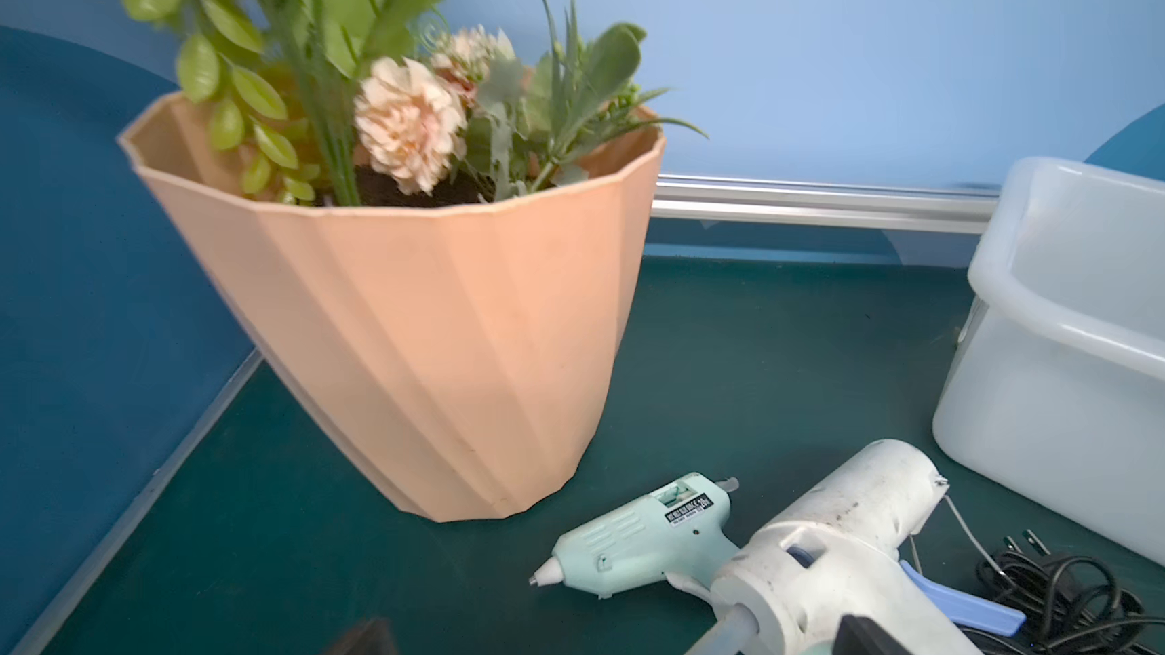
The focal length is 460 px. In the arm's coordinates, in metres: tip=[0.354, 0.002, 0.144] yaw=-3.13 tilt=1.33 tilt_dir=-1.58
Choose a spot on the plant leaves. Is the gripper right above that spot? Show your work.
Plant leaves: at (312, 11)
Going straight down, the gripper lands: below the picture
Offset right in the picture ≈ -0.097 m
Offset up in the picture ≈ 0.133 m
Picture right, in the arm's axes = (cos(yaw), sin(yaw)) = (cos(-3.13), sin(-3.13)) = (-1.000, -0.012)
Picture up, in the arm's axes = (-sin(yaw), cos(yaw)) = (0.012, -1.000)
Move = offset right × picture right + offset up × picture up = -0.097 × (-1.000, -0.012) + 0.133 × (0.012, -1.000) = (0.099, -0.132) m
New position = tip + move = (0.354, 0.002) + (0.099, -0.132) = (0.453, -0.130) m
Distance to move = √(0.099² + (-0.132)²) = 0.165 m
Lined up (within 0.02 m)? 0.165 ≥ 0.02, so no
